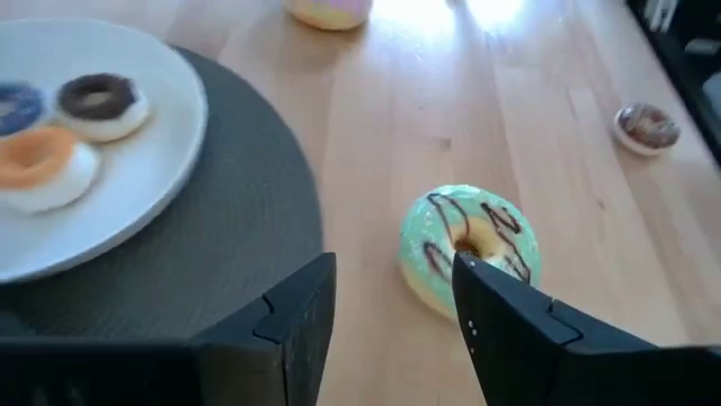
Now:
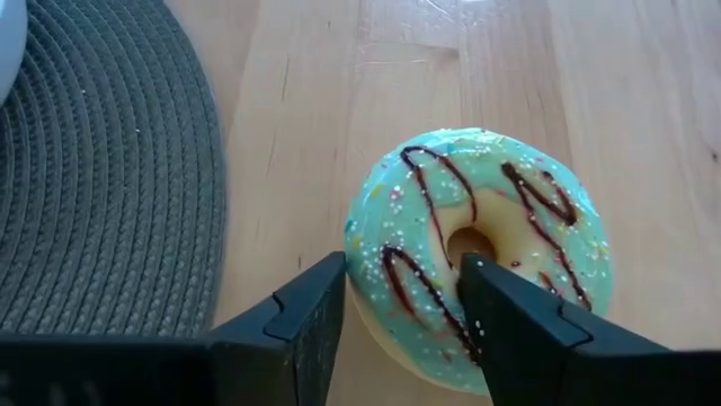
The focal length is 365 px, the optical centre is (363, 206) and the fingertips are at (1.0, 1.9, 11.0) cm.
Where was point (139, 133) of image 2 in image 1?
[267, 185]
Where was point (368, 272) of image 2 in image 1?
[416, 254]
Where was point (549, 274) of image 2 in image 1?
[509, 257]
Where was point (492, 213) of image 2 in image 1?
[477, 228]
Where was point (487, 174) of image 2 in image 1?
[473, 208]
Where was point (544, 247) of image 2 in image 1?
[505, 244]
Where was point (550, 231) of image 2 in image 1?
[507, 237]
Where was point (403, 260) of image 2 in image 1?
[434, 248]
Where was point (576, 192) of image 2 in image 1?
[520, 217]
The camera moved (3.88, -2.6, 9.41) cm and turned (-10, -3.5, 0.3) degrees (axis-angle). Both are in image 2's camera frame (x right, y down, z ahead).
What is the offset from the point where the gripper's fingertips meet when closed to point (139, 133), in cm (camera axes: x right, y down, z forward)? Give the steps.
In image 1: (267, 185)
Lens distortion: small
Corrected for the turn = (267, 185) rotated by (10, 3.5, -0.3) degrees = (288, 121)
Parallax in x = 288 - 139 = 149 px
Pixels from centre = 288 - 363 = -75 px
Depth = (focal length * move right - pixels from centre * move ahead) / parallax = (365 * 3.88 - (-75) * 9.41) / 149 = (1416.2 - (-705.75)) / 149 = 2121.95 / 149 = 14.2 cm
Right of the camera = (x - centre x) * depth / focal length = (139 - 363) * 14.2 / 365 = -8.7 cm
Down from the camera = (y - centre y) * depth / focal length = (133 - 206) * 14.2 / 365 = -2.8 cm
Offset = (right, down, depth) - fingertips = (-8.7, -2.8, 14.2) - (1.0, 1.9, 11.0) = (-9.7, -4.7, 3.2) cm
If I closed now, would that point be between the fingertips? no
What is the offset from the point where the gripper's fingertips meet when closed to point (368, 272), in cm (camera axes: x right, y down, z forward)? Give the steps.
In image 1: (416, 254)
Lens distortion: small
Corrected for the turn = (416, 254) rotated by (10, 3.5, -0.3) degrees = (439, 190)
Parallax in y = 190 - 272 = -82 px
Pixels from centre = 190 - 206 = -16 px
Depth = (focal length * move down - pixels from centre * move ahead) / parallax = (365 * (-2.6) - (-16) * 9.41) / (-82) = (-949 - (-150.56)) / (-82) = -798.44 / (-82) = 9.7 cm
Right of the camera = (x - centre x) * depth / focal length = (368 - 363) * 9.7 / 365 = 0.1 cm
Down from the camera = (y - centre y) * depth / focal length = (272 - 206) * 9.7 / 365 = 1.8 cm
Offset = (right, down, depth) - fingertips = (0.1, 1.8, 9.7) - (1.0, 1.9, 11.0) = (-0.9, -0.1, -1.3) cm
If I closed now, would that point be between the fingertips? yes
